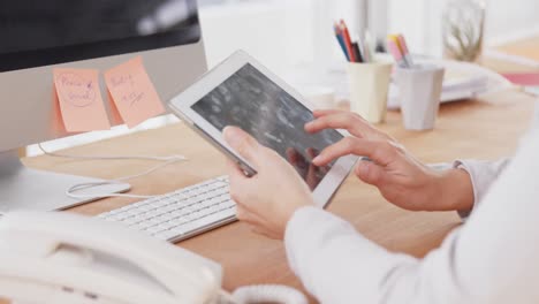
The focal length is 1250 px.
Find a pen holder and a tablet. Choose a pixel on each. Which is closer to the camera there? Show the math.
Pen holder: at (419, 95), depth ≈ 208.4 cm
Tablet: at (260, 120), depth ≈ 155.3 cm
Comparison: 155.3 < 208.4
Closer to the camera: tablet
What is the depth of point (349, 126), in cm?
162.9
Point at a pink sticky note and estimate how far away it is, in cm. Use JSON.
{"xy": [133, 92], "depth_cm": 176.0}
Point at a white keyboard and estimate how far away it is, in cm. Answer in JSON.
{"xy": [180, 211], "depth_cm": 157.9}
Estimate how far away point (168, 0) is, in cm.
183.6
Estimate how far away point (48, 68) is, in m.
1.67
